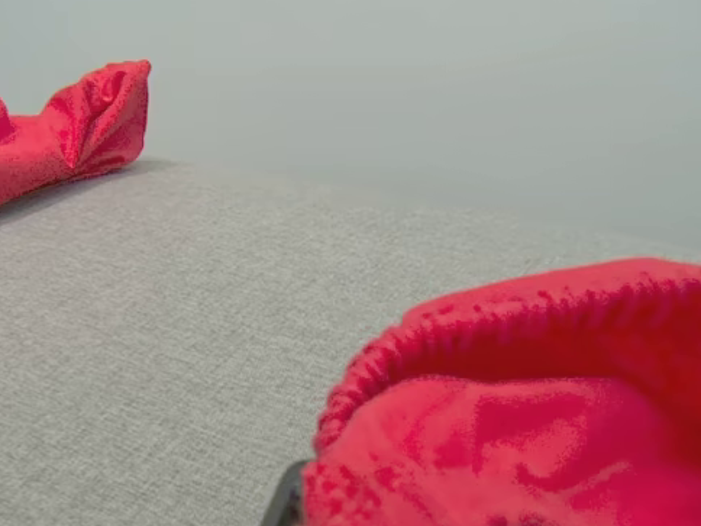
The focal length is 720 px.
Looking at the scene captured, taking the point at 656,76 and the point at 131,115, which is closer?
the point at 131,115

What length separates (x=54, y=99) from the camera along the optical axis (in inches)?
16.43

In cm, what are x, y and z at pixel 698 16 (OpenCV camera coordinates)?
(23.0, -16.2, 50.0)

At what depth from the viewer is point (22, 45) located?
2.756 feet

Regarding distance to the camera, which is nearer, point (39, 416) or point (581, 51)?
point (39, 416)

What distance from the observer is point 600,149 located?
57.3 centimetres

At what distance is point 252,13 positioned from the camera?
67.0cm

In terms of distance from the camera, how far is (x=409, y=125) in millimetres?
645

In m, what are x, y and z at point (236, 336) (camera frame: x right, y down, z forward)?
(-0.040, 0.026, 0.248)

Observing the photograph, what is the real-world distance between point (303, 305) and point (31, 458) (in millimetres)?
108

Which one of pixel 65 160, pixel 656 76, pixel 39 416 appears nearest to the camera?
pixel 39 416

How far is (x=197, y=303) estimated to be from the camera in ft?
0.885

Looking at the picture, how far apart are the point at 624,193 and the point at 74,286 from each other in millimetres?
442

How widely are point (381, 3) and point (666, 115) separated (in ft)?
0.778

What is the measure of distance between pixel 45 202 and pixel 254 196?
108 mm

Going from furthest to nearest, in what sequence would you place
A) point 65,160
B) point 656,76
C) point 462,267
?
point 656,76 → point 65,160 → point 462,267

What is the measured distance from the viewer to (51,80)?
0.839 metres

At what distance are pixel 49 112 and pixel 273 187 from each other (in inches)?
5.37

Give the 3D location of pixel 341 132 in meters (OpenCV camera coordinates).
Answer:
(-0.011, -0.119, 0.684)

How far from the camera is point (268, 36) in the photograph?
2.201ft

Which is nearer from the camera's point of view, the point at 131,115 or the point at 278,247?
the point at 278,247

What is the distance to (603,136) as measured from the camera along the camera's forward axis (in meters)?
0.567

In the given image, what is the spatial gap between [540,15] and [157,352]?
16.73 inches
